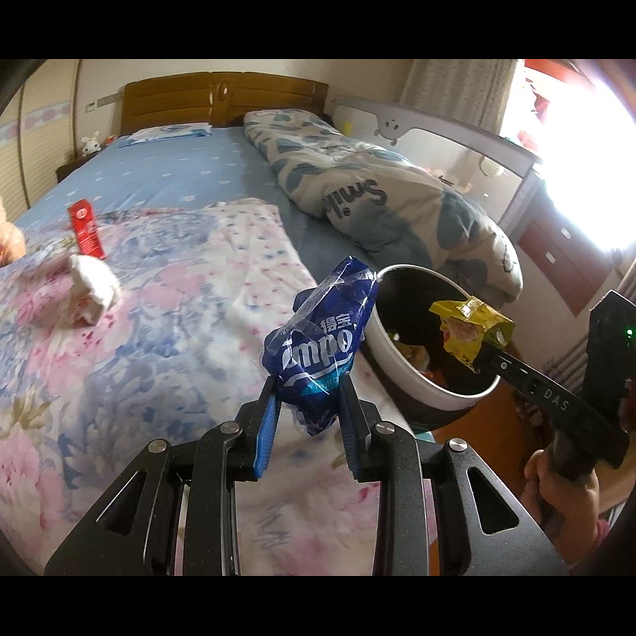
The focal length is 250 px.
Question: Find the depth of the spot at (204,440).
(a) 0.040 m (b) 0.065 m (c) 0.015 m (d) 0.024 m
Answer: (b)

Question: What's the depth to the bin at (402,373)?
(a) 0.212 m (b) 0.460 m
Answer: (a)

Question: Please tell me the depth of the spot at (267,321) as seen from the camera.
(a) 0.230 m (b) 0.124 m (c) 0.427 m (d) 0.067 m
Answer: (a)

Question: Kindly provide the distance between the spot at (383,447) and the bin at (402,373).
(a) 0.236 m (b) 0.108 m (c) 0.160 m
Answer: (c)

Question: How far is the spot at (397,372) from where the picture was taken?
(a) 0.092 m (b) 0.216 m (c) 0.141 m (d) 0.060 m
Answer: (b)

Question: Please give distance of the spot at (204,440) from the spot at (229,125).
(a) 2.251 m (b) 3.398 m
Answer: (a)

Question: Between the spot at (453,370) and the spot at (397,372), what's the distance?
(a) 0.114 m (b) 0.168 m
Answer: (b)

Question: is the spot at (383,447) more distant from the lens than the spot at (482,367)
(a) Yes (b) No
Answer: (b)

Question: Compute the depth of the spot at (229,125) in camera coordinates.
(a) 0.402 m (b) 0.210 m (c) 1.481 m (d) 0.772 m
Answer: (c)

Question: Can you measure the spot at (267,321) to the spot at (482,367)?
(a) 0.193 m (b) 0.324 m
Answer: (a)

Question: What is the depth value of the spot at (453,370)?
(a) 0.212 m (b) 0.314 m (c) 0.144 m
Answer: (b)

